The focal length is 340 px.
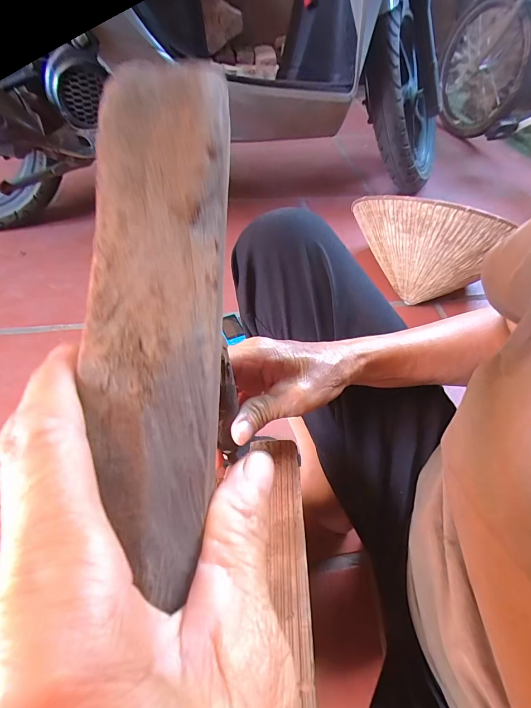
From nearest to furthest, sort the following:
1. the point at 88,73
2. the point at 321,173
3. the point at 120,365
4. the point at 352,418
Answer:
1. the point at 120,365
2. the point at 352,418
3. the point at 88,73
4. the point at 321,173

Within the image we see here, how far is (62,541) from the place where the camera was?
65 millimetres

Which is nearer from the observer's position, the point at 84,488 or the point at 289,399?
the point at 84,488

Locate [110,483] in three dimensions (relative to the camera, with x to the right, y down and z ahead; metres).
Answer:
(-0.041, 0.034, 0.091)

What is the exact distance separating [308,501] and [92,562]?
472mm

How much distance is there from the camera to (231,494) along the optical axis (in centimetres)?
10.5

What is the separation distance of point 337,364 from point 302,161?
113.9cm

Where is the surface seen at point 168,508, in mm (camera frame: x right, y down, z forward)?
(-27, 42, 94)

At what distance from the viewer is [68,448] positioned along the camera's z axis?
8.1 cm

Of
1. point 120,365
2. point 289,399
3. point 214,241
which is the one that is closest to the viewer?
point 120,365

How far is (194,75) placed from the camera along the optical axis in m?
0.144

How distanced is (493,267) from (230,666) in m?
0.327

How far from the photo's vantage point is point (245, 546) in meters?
0.093

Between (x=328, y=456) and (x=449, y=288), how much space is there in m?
0.589

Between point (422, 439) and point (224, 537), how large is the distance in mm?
313

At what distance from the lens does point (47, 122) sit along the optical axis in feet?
2.520

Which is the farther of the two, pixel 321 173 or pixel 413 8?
pixel 321 173

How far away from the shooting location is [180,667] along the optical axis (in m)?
0.069

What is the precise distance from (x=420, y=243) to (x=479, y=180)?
0.833 m

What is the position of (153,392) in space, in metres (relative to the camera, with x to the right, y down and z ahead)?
(-0.033, 0.011, 0.101)

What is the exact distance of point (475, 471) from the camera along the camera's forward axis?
0.206 meters

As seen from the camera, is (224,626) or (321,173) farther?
(321,173)

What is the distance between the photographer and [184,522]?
0.096 meters
